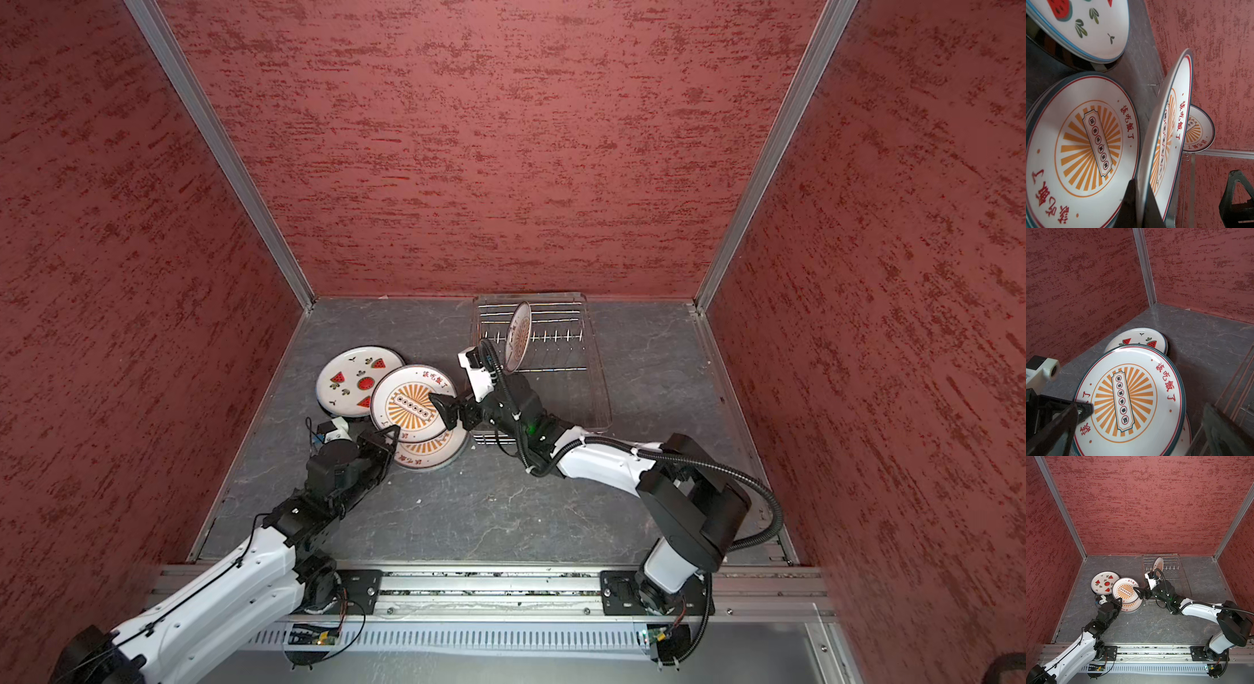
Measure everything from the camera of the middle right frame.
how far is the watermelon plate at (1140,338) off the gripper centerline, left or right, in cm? 1.0 cm to the right.
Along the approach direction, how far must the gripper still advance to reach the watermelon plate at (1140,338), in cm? 35.4 cm.
